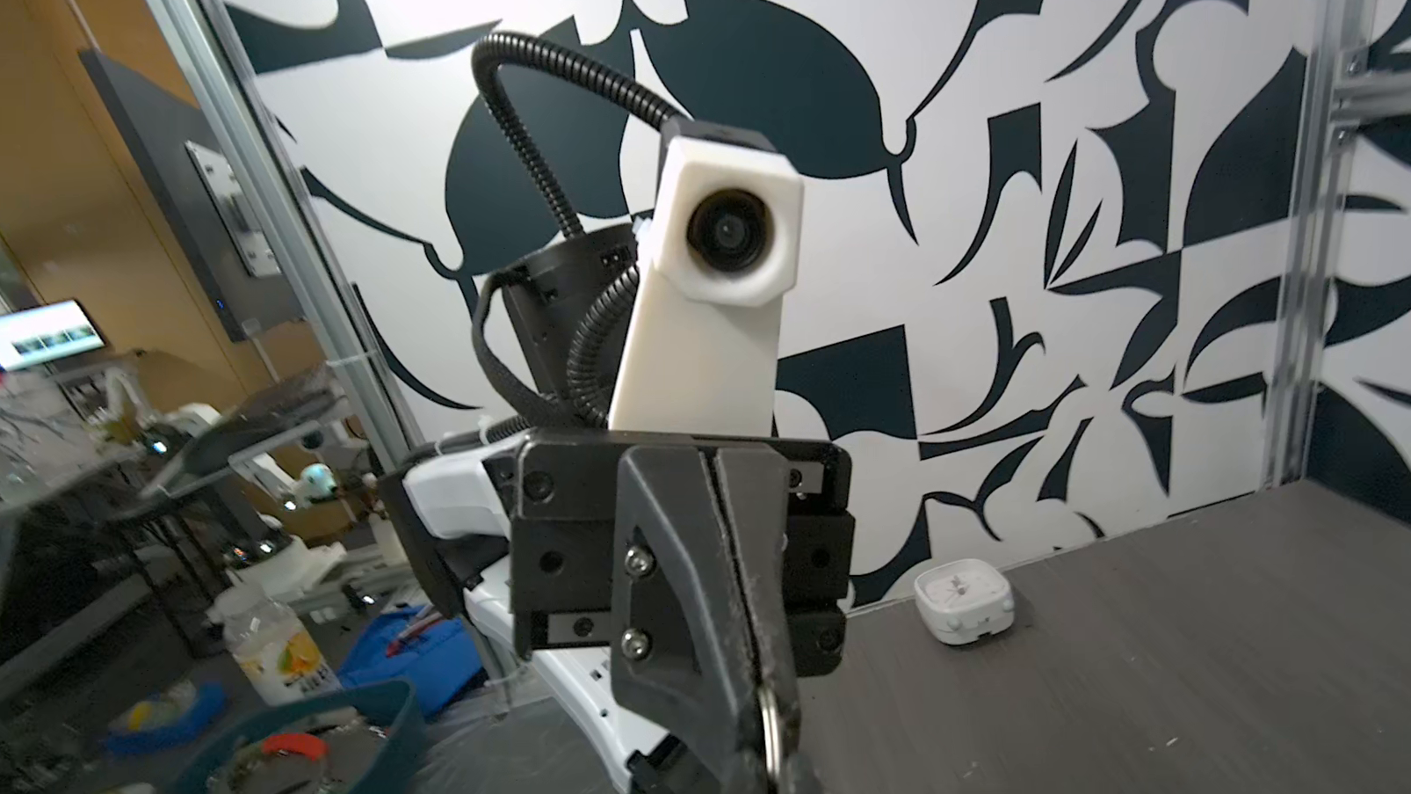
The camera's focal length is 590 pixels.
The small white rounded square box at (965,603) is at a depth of 61.7 centimetres.
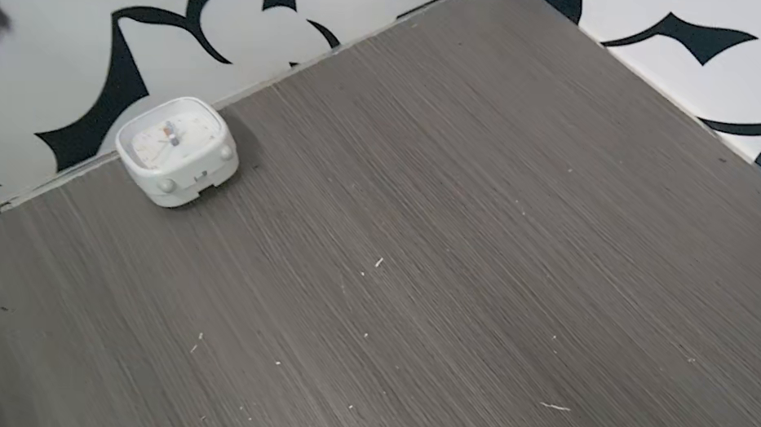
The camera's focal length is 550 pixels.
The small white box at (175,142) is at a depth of 50.2 centimetres.
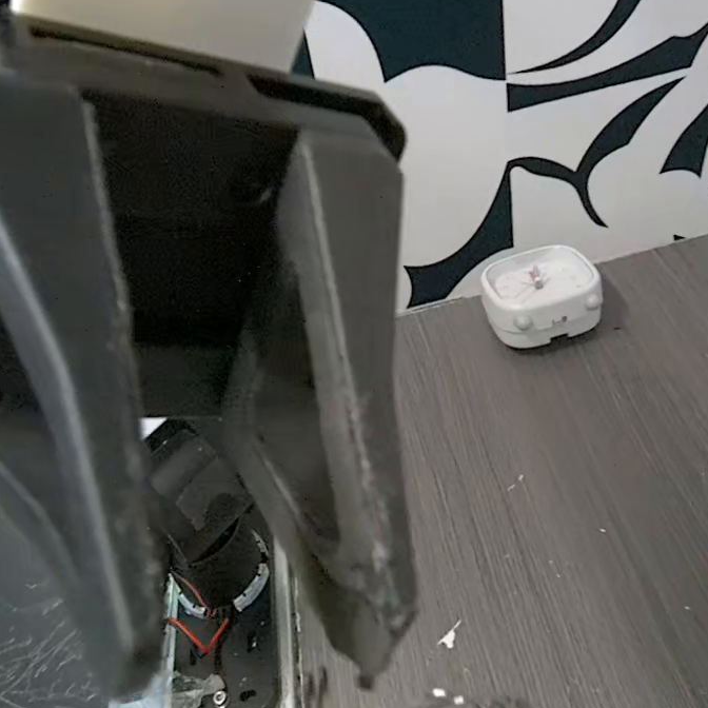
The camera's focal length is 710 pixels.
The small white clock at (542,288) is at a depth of 60.3 centimetres.
